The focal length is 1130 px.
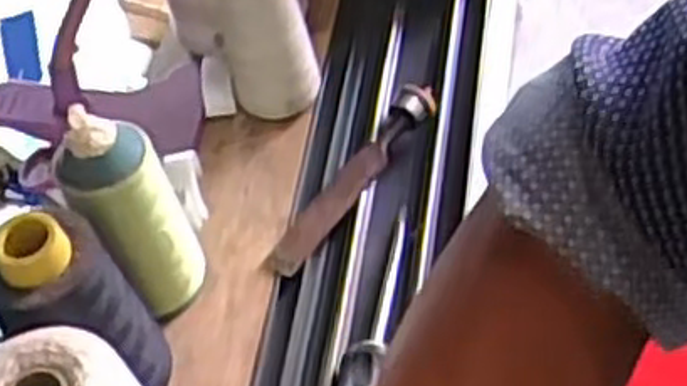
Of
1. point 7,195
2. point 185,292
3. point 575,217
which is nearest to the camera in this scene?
point 575,217

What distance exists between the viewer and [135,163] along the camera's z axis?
0.458m

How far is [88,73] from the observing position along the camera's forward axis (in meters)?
1.008

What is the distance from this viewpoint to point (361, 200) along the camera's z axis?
0.551 meters

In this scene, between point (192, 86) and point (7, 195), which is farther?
point (7, 195)

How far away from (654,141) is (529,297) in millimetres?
66

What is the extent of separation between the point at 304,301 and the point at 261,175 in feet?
0.254

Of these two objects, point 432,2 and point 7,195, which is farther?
point 7,195

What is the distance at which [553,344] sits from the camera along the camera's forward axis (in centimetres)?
36.8

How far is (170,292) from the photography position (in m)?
0.504

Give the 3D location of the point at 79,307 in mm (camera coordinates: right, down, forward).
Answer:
(-99, 43, 427)

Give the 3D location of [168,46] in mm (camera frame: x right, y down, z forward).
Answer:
(-99, -83, 641)

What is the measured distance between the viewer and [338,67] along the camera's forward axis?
622mm

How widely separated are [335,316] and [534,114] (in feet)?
0.605

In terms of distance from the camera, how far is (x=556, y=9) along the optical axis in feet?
6.571

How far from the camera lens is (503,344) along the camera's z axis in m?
0.361

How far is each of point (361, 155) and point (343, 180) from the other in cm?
1.7

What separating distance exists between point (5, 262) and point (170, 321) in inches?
4.52

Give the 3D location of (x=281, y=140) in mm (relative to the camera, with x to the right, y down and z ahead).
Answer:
(-32, -27, 578)

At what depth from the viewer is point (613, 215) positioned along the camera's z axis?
34.2cm

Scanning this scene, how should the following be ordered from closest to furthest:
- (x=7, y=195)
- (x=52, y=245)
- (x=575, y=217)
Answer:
(x=575, y=217) → (x=52, y=245) → (x=7, y=195)

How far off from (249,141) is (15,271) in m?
0.188

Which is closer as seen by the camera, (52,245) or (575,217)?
(575,217)
